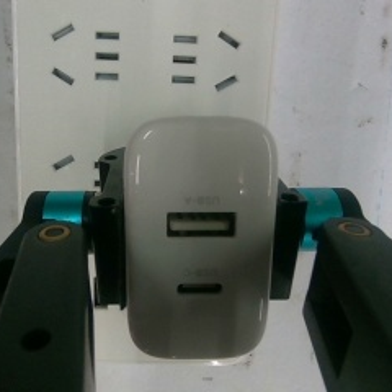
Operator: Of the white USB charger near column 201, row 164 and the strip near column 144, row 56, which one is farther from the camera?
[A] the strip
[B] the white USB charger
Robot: A
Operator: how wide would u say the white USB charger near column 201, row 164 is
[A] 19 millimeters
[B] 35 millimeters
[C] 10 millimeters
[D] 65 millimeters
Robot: B
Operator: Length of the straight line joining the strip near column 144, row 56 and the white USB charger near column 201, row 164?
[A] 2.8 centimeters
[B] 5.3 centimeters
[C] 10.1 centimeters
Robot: B
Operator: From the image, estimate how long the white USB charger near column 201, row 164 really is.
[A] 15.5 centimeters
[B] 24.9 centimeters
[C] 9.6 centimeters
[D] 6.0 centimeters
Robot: D
